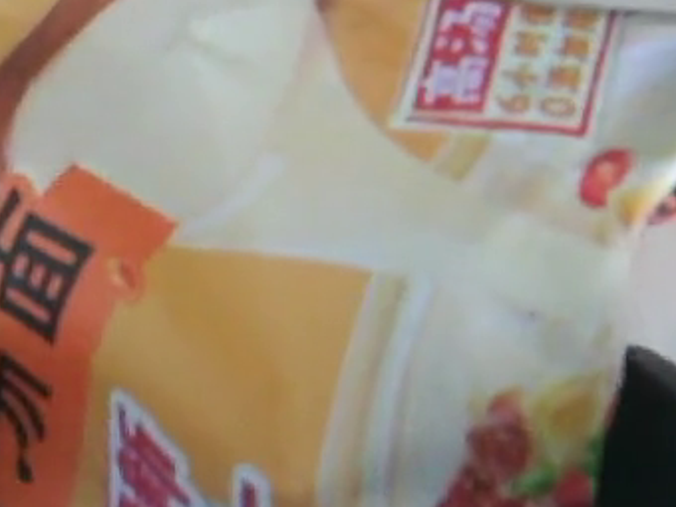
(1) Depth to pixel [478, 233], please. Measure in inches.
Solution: 3.4 in
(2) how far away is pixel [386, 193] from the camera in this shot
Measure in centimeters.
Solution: 9.0 cm
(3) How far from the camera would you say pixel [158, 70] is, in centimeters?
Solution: 10.1 cm
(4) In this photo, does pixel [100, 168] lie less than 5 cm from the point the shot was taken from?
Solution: no
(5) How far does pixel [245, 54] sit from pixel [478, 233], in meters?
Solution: 0.031 m
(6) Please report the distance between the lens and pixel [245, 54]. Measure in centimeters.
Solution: 9.9 cm
